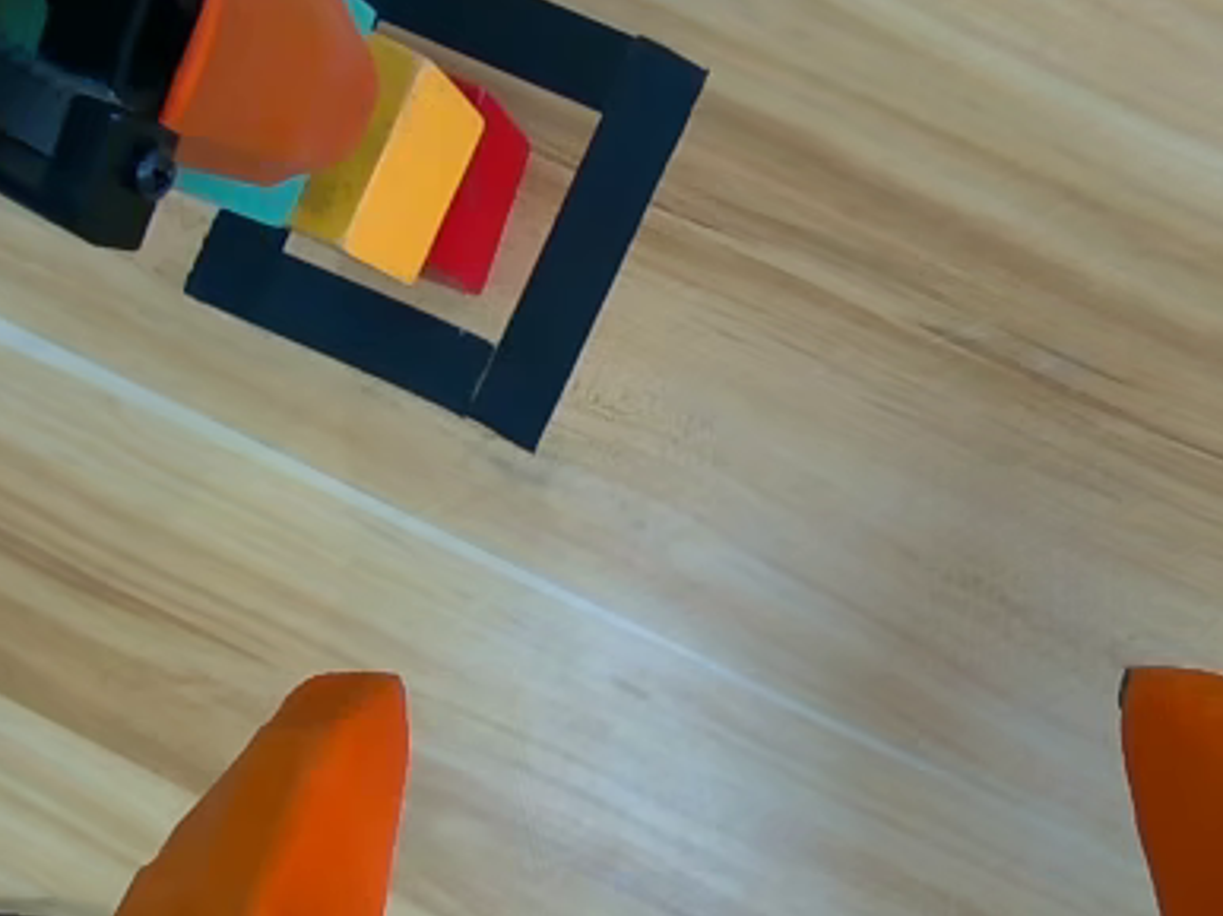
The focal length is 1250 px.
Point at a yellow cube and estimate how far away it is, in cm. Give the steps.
Pixel: (381, 204)
Edge pixels: (353, 256), (434, 66)
Apparent size = sqrt((434 - 353)^2 + (256 - 66)^2) = 207 px
True size ≈ 3.9 cm
Depth = focal length * true size / apparent size = 1250 * 3.9 / 207 = 23.6 cm
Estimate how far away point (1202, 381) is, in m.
0.295
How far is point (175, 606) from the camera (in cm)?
32.5
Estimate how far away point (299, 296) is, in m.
0.317
